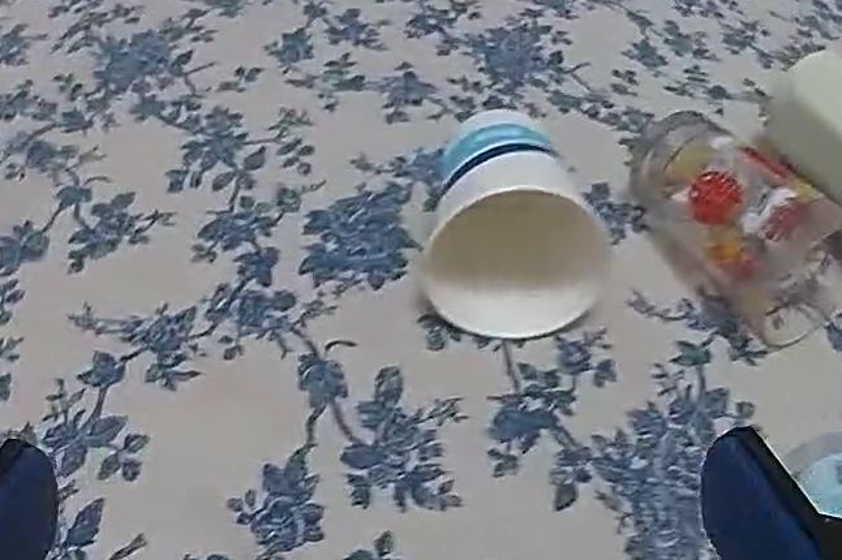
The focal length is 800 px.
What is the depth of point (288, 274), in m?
0.337
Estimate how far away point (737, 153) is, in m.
0.324
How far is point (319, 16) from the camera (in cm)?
52.4
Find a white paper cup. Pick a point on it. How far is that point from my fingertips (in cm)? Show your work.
Where the fingertips would meet: pixel (380, 424), depth ≈ 13.1 cm
White paper cup: pixel (516, 250), depth ≈ 29.8 cm
Ahead = object depth − fingertip depth = 29.8 − 13.1 = 16.7 cm
Right of the fingertips ≈ 5.1 cm
Down from the fingertips ≈ -2.2 cm
Straight-line distance = √(ahead² + right² + down²) = √(16.7² + 5.1² + (-2.2)²) = 17.6 cm
